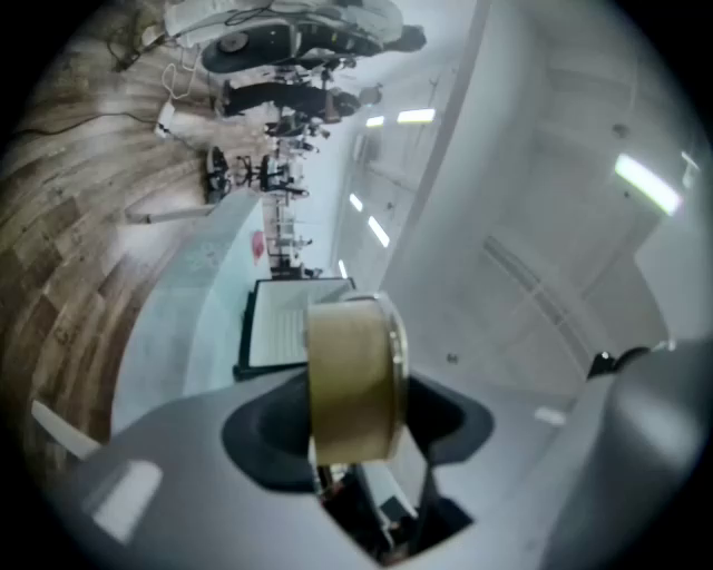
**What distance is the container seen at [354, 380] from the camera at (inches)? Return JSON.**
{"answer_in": 2.9}

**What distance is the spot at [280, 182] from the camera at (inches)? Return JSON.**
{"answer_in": 90.8}

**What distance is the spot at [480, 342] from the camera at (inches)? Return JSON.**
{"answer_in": 80.3}

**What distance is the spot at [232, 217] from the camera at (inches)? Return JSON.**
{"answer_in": 21.9}

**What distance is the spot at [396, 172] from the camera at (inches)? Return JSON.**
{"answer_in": 124.3}

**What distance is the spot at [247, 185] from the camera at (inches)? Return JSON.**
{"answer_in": 87.5}

